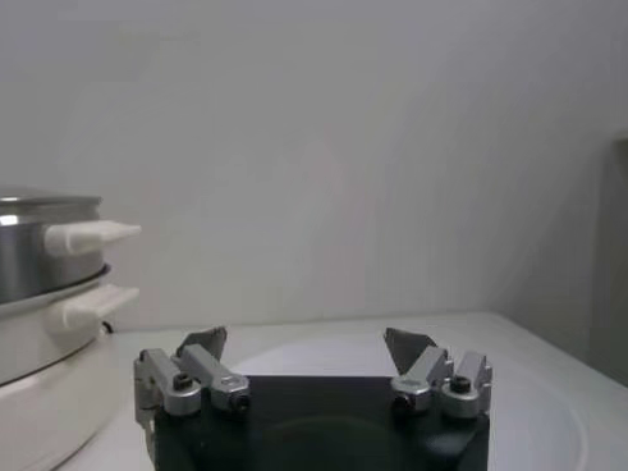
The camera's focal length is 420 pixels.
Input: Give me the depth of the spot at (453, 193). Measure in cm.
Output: Approx. 69.2 cm
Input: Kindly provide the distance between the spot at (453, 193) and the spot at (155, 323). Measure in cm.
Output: Approx. 53.2 cm
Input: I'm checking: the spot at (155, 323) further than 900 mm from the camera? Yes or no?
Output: No
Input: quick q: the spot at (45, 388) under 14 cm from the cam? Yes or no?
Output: No
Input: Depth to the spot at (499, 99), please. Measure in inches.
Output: Approx. 26.7 in
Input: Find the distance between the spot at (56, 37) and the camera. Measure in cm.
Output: Approx. 62.1 cm
